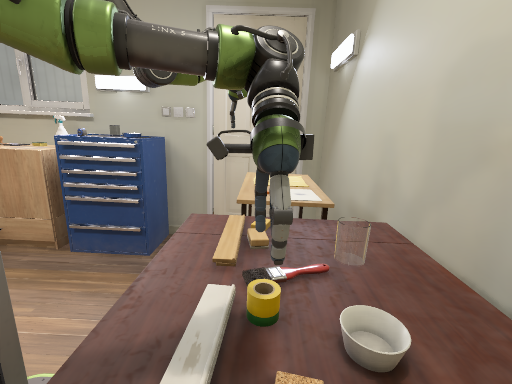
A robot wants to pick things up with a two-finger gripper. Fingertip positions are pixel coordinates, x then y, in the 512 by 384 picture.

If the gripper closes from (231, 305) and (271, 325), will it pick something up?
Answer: No

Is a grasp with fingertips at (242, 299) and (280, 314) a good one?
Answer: Yes

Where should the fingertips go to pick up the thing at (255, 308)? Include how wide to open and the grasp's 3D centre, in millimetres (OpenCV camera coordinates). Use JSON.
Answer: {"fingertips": [[241, 301], [285, 304]], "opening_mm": 83, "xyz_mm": [14, 208, 488]}

